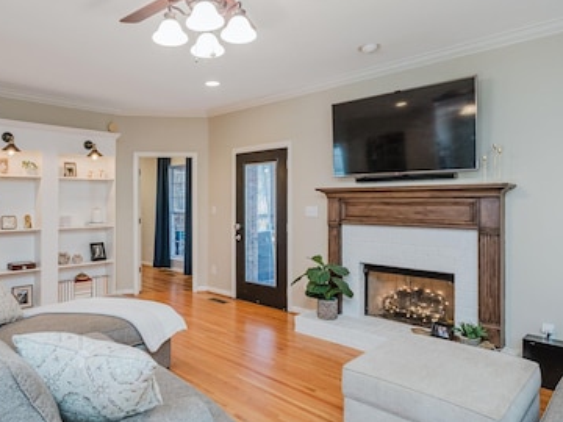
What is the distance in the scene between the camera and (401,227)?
4.22m

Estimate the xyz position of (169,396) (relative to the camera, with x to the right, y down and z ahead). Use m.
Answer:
(-0.44, 0.71, 1.61)

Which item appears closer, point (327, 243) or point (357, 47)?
point (357, 47)

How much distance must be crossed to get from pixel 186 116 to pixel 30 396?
17.7ft

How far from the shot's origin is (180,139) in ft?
20.0

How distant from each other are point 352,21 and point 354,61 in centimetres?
96

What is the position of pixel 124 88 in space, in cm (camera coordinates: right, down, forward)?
(-186, -144, 473)

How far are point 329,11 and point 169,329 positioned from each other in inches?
101

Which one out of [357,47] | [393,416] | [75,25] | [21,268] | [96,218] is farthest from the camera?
[96,218]

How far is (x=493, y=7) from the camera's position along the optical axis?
10.4 feet

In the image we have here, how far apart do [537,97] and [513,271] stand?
1.39m

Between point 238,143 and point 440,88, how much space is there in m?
2.74

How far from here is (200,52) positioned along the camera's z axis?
2.31 meters

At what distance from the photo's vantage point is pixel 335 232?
4.62 metres

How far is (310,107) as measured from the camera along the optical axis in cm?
500

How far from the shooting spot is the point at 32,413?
3.68 feet

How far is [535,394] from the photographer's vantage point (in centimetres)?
236

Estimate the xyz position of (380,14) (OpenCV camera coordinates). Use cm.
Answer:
(69, -142, 314)

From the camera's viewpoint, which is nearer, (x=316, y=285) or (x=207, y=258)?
(x=316, y=285)

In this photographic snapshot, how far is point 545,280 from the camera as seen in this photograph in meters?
3.60

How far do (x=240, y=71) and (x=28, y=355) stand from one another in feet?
11.7

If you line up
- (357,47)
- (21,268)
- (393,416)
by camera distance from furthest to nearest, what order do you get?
(21,268), (357,47), (393,416)
